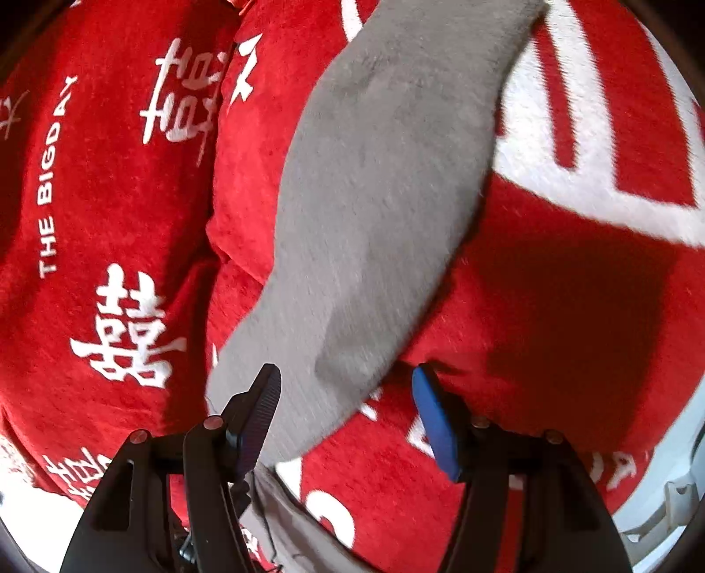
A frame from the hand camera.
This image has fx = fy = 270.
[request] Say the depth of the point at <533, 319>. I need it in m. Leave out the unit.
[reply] 0.082
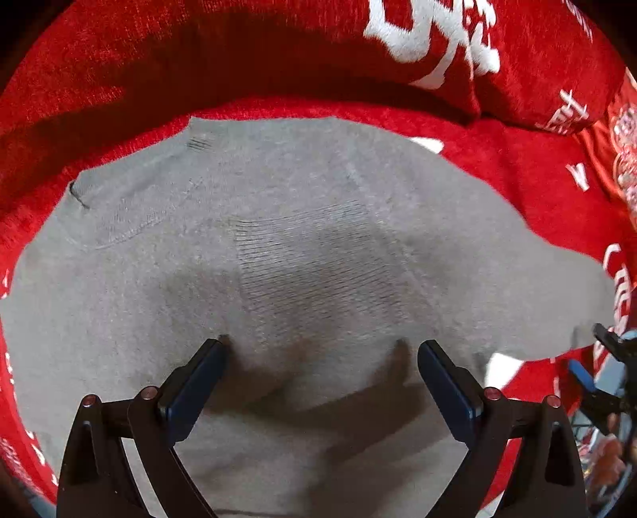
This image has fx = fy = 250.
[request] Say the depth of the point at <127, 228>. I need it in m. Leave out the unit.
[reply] 0.132
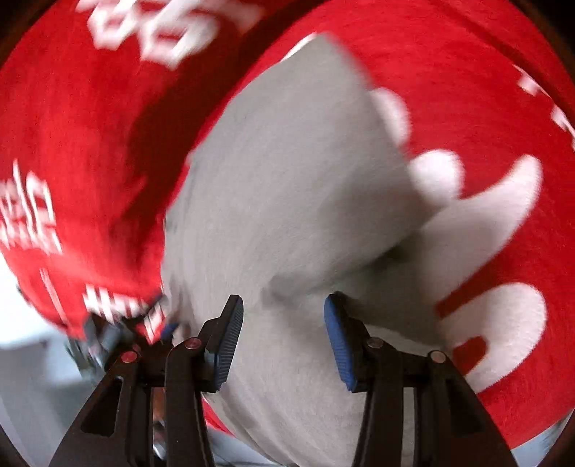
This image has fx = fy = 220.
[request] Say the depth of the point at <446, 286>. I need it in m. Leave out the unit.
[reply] 0.080
